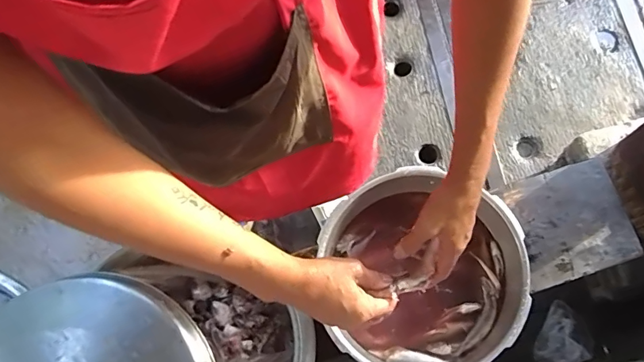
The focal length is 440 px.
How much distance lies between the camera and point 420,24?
1.428 m

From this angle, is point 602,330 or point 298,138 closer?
point 298,138

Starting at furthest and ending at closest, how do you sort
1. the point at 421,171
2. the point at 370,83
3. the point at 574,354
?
the point at 574,354 → the point at 421,171 → the point at 370,83

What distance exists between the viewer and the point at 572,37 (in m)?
1.341

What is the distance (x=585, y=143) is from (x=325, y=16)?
88.2 centimetres

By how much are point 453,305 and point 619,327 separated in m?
0.755

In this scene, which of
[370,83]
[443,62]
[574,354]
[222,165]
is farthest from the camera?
[443,62]

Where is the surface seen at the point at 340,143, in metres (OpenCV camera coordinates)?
(0.028, -0.048, 0.590)

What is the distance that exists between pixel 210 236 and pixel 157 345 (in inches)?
11.77

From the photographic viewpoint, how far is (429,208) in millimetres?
449

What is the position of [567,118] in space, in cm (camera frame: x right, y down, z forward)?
(73.5, -18.8, 125.1)

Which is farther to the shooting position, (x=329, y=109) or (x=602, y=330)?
(x=602, y=330)

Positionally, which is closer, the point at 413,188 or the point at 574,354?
the point at 413,188

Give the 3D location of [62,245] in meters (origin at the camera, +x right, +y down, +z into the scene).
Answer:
(-0.700, 0.182, 1.330)

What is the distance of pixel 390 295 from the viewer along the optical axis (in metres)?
0.474

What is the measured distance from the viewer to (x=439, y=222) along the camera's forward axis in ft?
1.451

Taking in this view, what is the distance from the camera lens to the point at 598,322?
1.113 meters

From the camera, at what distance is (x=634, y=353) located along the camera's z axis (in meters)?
1.012

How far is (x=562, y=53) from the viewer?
130.4 centimetres

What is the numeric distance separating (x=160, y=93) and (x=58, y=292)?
17.14 inches

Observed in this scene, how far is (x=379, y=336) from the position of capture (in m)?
0.667

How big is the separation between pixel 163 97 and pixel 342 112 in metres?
0.222

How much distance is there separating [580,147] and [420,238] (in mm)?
796
